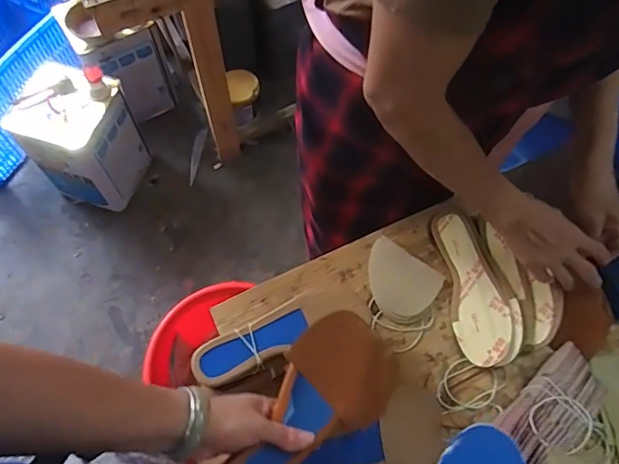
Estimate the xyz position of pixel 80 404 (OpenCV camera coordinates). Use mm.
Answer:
(-184, 138, 403)

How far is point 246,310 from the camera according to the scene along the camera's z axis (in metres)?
0.731

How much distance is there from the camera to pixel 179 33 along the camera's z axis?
164.1cm

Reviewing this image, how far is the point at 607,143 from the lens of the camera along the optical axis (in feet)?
2.071

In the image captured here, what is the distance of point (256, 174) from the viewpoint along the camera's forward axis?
1.676m

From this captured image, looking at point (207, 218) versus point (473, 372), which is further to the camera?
point (207, 218)

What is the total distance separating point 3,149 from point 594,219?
66.09 inches

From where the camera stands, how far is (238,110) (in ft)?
5.209

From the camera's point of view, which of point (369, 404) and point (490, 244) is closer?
point (369, 404)

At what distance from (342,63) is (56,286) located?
1.247 m

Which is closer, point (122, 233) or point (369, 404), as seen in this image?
point (369, 404)

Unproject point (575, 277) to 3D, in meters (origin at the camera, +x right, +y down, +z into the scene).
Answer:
(0.351, 0.060, 0.678)

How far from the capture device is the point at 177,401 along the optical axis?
1.534ft

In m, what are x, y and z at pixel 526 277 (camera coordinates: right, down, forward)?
(0.299, 0.063, 0.709)

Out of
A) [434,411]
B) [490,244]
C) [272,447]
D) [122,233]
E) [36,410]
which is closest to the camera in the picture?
[36,410]

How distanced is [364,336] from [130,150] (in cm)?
118.3

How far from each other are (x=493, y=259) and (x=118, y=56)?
50.58 inches

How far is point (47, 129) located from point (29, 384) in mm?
1132

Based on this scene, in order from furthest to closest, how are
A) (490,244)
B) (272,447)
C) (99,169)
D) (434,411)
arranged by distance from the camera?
(99,169), (490,244), (434,411), (272,447)

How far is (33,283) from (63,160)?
406mm

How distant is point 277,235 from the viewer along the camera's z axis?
1584mm

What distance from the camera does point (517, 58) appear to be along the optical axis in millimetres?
466

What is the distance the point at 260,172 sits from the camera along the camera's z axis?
5.494 feet
